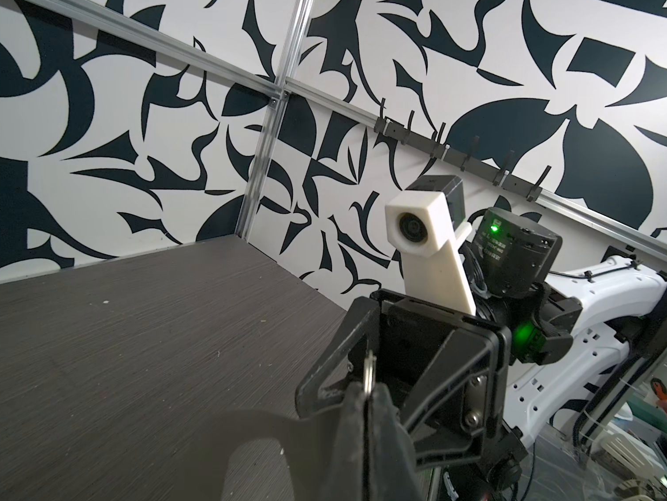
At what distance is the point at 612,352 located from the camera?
0.360m

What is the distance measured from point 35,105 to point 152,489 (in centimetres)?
52.7

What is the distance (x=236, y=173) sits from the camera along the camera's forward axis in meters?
0.877

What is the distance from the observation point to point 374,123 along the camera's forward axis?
0.721 meters

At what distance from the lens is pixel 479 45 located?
0.599 meters

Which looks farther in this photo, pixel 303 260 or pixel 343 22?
pixel 303 260

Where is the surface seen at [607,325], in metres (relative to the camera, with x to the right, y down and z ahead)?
(0.365, 0.094, 0.360)

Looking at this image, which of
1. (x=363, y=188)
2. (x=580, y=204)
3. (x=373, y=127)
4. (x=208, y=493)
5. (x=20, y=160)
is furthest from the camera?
(x=363, y=188)

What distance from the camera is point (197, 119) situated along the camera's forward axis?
0.701 m

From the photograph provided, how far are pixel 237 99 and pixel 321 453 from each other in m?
0.833

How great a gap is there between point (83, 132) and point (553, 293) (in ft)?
2.392

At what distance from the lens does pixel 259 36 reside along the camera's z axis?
72.0cm

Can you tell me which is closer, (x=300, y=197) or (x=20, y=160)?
(x=20, y=160)

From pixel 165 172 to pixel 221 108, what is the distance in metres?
0.193

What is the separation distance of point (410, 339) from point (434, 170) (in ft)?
1.923

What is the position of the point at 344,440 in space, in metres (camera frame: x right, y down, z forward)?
(0.003, 0.041, 0.072)

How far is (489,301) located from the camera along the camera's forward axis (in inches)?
9.00

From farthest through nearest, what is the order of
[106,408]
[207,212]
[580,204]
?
[207,212]
[580,204]
[106,408]

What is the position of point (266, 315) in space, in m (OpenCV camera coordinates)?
(-0.141, 0.130, 0.675)

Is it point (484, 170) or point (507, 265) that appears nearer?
point (507, 265)

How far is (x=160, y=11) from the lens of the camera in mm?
540

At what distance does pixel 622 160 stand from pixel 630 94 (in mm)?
117

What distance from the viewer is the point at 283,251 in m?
0.946
